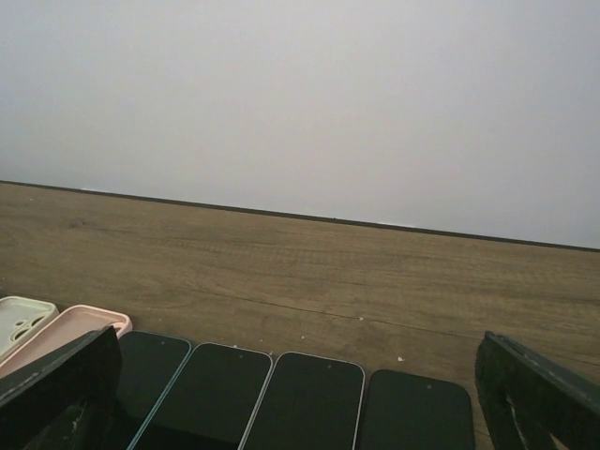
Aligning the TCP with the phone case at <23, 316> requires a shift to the left.
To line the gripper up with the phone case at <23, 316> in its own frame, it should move 27.8 cm left and 16.4 cm down.
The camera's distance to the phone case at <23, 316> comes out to 36.0 cm.
